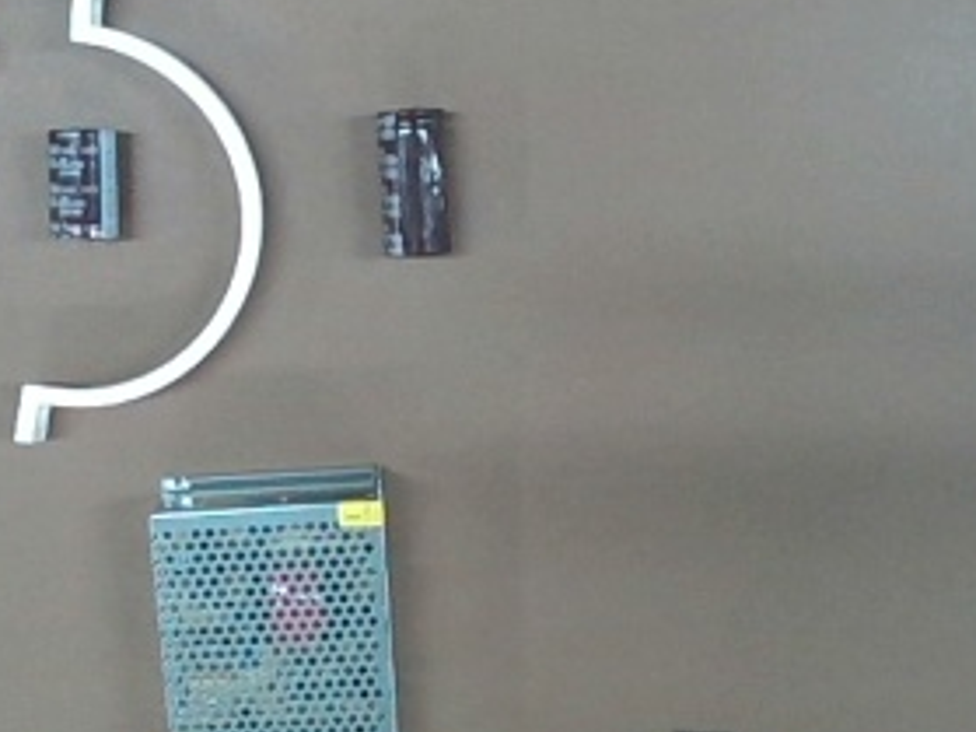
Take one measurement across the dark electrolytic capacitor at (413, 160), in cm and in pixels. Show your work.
Real size ≈ 6.0 cm
Edges: (412, 109), (417, 253)
Size in the image = sqrt((417 - 412)^2 + (253 - 109)^2) = 144 px
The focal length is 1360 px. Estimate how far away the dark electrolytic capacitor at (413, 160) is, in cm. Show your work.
Distance = focal length * real size / size in the image = 1360 * 6.0 / 144 = 56.7 cm
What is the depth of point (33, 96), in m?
0.59
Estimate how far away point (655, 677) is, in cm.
61.4
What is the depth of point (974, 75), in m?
0.58
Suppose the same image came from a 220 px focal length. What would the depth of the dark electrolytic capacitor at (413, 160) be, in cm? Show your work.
Distance = focal length * real size / size in the image = 220 * 6.0 / 144 = 9.2 cm
